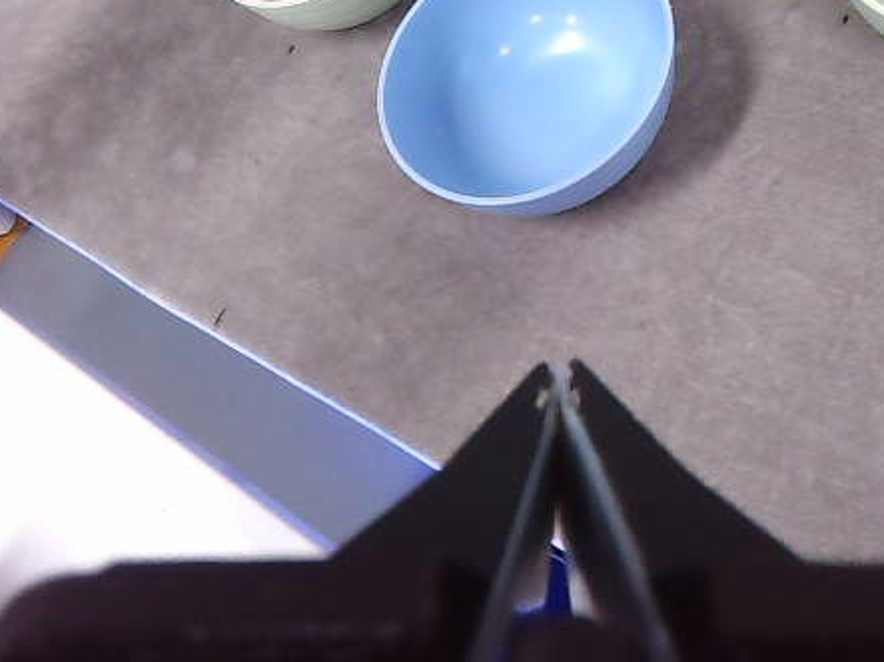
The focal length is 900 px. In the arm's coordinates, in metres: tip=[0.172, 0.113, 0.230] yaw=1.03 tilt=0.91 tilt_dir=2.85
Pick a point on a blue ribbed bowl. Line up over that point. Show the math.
Blue ribbed bowl: pixel (529, 66)
Where the gripper would land: (738, 576)
Error right in the image ~ -0.080 m
Error up in the image ~ 0.233 m
Image right, in the arm's axes = (cos(yaw), sin(yaw)) = (cos(1.03), sin(1.03)) = (0.515, 0.857)
Image up, in the arm's axes = (-sin(yaw), cos(yaw)) = (-0.857, 0.515)
Move = error right * image right + error up * image up = -0.080 * (0.515, 0.857) + 0.233 * (-0.857, 0.515) = (-0.241, 0.051) m
New position = tip + move = (0.172, 0.113) + (-0.241, 0.051) = (-0.069, 0.164) m
Distance to move = sqrt((-0.241)**2 + 0.051**2) = 0.246 m
Lined up before the move (within 0.02 m)? 0.246 >= 0.02, so no
